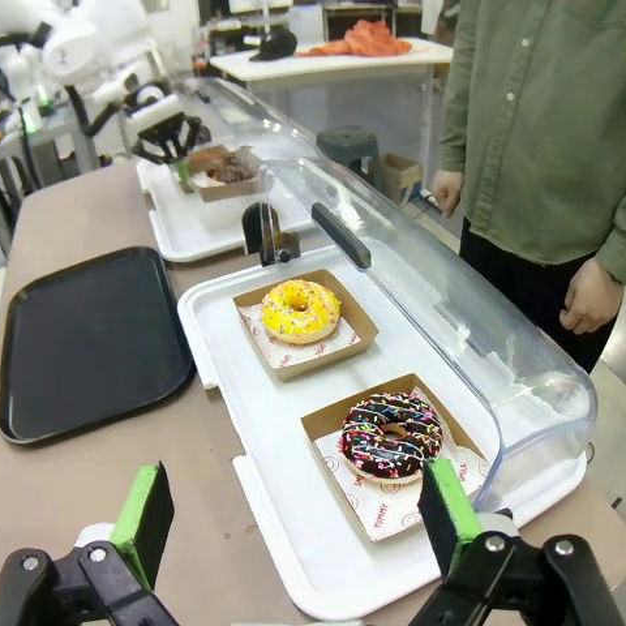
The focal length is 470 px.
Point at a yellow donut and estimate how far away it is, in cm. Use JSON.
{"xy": [300, 309], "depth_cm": 56.9}
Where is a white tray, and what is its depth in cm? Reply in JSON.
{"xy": [338, 574], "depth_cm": 35.6}
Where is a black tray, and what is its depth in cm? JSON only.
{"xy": [97, 351], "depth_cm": 56.6}
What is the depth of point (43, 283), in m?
0.681
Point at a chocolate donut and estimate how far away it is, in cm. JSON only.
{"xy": [393, 433], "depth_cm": 41.4}
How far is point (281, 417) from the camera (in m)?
0.479
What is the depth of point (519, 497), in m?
0.351
